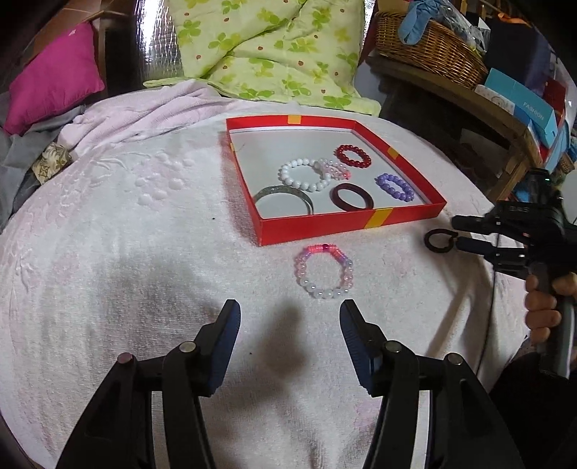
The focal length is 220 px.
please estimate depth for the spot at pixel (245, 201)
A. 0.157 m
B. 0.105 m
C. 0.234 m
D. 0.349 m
C. 0.234 m
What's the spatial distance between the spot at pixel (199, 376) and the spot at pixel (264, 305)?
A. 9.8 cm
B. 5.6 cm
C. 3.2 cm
A. 9.8 cm
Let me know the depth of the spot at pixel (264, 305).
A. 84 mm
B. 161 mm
B. 161 mm
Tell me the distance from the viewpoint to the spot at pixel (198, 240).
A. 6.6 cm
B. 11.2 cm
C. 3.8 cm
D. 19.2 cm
D. 19.2 cm
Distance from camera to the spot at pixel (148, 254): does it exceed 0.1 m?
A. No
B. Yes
B. Yes
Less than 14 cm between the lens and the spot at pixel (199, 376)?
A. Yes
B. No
A. Yes
